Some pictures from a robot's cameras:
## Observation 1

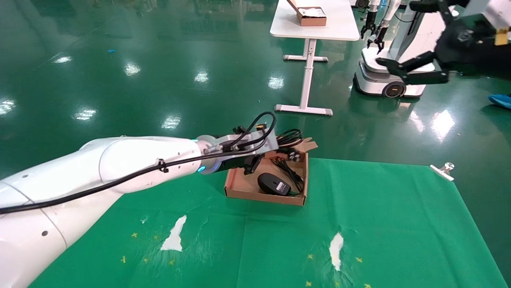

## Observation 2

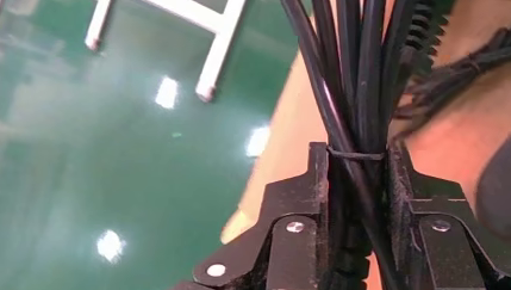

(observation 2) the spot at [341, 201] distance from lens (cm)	15
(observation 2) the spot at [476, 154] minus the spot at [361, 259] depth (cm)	15
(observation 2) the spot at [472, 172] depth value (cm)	30
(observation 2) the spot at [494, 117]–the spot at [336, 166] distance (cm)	19
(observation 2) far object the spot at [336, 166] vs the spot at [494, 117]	spot at [494, 117]
